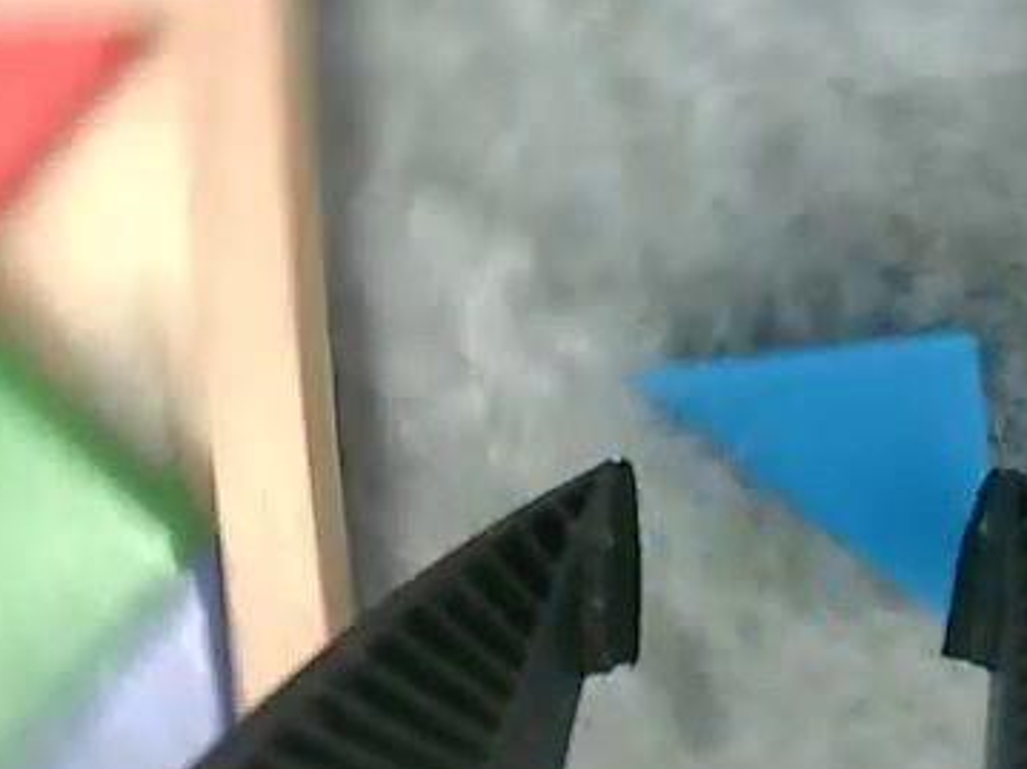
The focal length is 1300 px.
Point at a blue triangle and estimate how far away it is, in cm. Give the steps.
Location: (862, 433)
Opposite edges: (788, 501), (906, 338)
Span in pixels = sqrt((906 - 788)^2 + (501 - 338)^2) = 201 px
True span ≈ 2.0 cm
Distance from the camera = focal length * true span / span in pixels = 1300 * 2.0 / 201 = 12.9 cm
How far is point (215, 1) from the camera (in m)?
0.122
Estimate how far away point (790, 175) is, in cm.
13.3
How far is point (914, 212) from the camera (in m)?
0.133
